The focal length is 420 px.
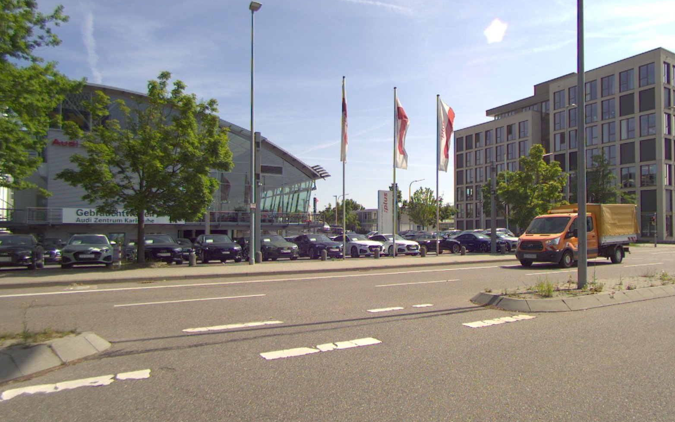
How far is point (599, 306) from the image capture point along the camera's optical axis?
7.21m

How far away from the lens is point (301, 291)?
9.47m

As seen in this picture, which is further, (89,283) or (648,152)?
(648,152)

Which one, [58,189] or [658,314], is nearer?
[658,314]

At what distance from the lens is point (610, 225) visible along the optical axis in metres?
18.3

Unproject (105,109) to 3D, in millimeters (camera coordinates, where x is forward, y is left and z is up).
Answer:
(15595, 8356, 3508)

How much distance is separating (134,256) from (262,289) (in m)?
9.28

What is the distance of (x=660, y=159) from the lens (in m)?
59.2

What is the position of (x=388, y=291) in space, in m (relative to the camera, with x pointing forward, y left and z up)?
(9.02, -1.08, -1.66)

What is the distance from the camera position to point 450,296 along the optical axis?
8381 mm

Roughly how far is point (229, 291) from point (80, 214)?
26344 millimetres

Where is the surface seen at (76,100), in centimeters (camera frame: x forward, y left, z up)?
(1495, 897, 365)

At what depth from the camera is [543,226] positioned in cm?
1908

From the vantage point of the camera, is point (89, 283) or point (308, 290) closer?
point (308, 290)

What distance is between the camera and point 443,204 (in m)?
57.3

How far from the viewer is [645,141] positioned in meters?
60.5

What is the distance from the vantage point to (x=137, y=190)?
16.2m

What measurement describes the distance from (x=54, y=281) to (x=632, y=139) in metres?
72.6

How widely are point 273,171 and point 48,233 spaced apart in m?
17.5

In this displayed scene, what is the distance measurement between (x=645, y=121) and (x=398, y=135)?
185ft

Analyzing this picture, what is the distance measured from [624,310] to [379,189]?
78.0 feet

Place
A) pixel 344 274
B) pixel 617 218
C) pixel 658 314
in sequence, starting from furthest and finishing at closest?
pixel 617 218 > pixel 344 274 > pixel 658 314

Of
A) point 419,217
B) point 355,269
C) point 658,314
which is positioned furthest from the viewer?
point 419,217
